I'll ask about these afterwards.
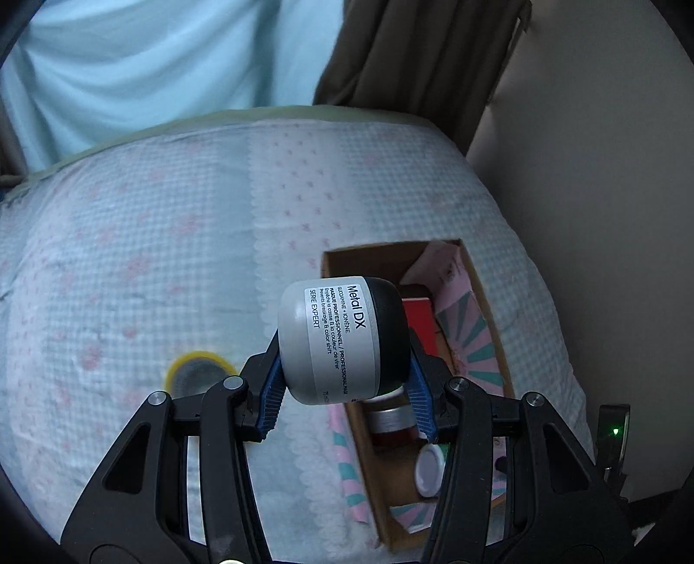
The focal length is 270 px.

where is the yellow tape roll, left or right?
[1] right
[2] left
2
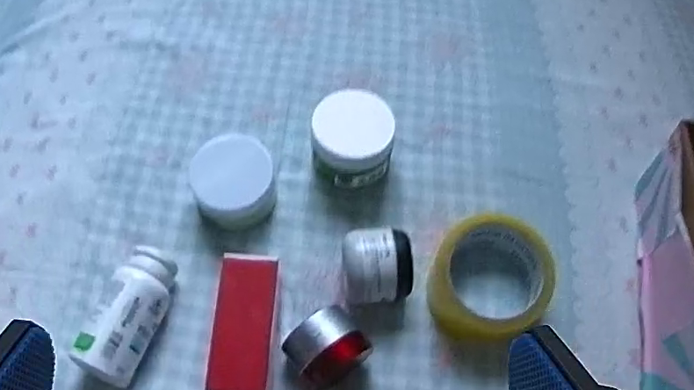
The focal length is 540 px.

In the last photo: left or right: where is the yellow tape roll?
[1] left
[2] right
2
